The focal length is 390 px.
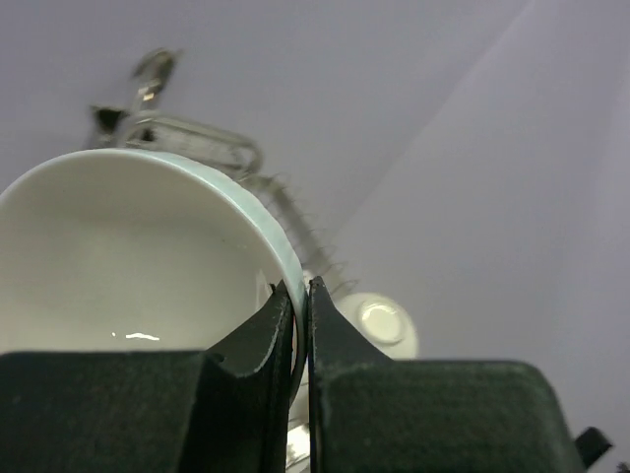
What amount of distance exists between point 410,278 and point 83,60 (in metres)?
0.790

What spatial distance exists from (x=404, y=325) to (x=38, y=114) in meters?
0.533

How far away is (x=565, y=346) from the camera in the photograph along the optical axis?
29.16 inches

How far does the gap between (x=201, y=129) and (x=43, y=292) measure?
1.291ft

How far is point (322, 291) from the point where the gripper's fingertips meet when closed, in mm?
21

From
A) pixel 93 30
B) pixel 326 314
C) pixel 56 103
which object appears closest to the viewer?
pixel 326 314

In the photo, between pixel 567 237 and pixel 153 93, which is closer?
pixel 153 93

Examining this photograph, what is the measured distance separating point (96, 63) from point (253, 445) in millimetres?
572

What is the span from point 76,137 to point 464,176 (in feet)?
2.541

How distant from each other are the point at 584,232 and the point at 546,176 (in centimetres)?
13.2

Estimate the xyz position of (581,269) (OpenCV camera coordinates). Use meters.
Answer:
(0.502, 0.058, 0.733)

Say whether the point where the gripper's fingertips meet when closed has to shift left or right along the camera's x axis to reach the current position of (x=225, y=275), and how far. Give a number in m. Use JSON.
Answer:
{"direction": "left", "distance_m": 0.033}

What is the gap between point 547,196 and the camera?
2.561ft

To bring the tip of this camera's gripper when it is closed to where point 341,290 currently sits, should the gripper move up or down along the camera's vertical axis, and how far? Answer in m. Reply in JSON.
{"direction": "down", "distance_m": 0.042}

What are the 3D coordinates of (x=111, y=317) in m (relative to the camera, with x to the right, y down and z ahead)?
(-0.092, 0.034, 0.168)

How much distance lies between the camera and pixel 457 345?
880 mm

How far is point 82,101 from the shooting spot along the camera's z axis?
51.1 centimetres

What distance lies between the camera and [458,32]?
2.548 feet

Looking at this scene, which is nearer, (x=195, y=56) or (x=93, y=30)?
(x=93, y=30)

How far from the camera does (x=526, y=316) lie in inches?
31.12

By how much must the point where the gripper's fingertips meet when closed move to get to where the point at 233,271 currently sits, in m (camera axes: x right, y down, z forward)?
(-0.030, -0.011, 0.018)

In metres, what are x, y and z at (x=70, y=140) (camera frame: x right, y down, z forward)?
(-0.358, -0.141, 0.542)

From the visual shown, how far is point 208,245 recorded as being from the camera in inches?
6.63

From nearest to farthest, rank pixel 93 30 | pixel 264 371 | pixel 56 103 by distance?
pixel 264 371
pixel 93 30
pixel 56 103

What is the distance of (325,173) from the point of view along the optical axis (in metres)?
0.887

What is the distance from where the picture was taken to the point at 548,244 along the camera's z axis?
0.773 metres

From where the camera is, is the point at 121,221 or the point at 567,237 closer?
the point at 121,221
